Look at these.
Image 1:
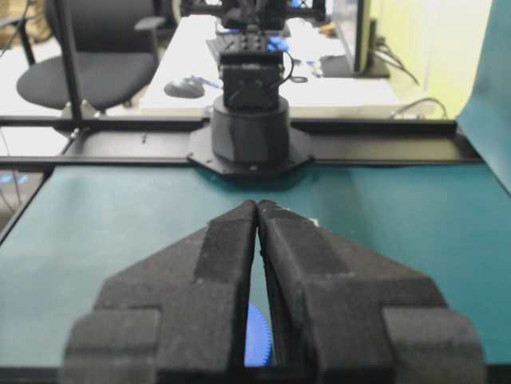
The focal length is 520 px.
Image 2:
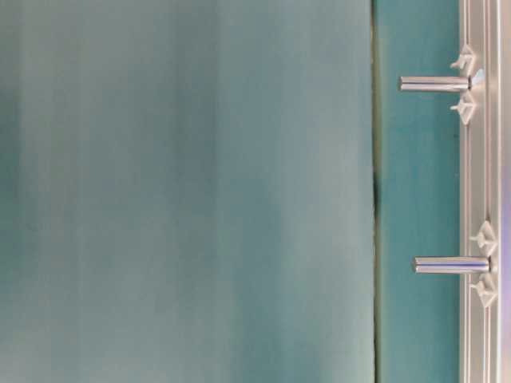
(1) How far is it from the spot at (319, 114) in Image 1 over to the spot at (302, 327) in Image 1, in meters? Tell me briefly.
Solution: approx 1.06 meters
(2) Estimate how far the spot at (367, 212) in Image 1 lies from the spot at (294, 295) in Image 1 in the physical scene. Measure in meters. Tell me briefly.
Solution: roughly 0.66 meters
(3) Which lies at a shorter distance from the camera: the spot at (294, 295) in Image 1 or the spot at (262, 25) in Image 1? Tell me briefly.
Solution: The spot at (294, 295) in Image 1 is closer.
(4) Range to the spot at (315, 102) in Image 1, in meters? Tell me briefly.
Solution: 1.11 meters from the camera.
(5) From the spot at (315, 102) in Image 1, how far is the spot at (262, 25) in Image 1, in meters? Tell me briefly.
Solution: About 0.43 meters, straight-line.
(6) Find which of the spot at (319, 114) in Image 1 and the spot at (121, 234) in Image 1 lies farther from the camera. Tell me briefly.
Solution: The more distant is the spot at (319, 114) in Image 1.
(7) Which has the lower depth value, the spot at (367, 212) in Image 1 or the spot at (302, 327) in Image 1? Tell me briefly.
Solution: Looks like the spot at (302, 327) in Image 1.
